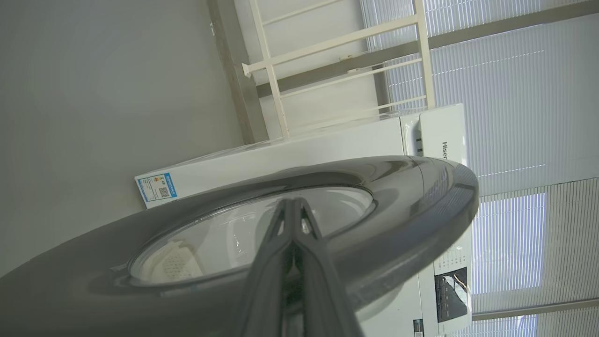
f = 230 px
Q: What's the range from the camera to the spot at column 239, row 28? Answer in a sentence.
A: The spot at column 239, row 28 has a depth from the camera of 1077 millimetres.
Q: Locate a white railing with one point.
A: column 327, row 70
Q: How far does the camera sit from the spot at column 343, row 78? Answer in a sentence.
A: Seen from the camera, the spot at column 343, row 78 lies at a depth of 1064 millimetres.
